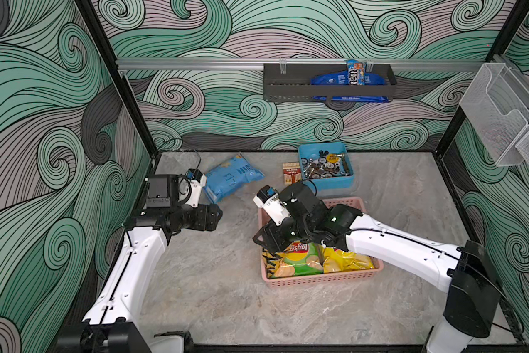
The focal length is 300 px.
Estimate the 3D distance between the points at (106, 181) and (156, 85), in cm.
36.5
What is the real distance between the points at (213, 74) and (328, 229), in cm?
71.6
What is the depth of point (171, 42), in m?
0.939
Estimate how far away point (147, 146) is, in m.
1.220
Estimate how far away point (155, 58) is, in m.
0.969
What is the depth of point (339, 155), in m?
1.199
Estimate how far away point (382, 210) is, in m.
1.056
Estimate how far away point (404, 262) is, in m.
0.501
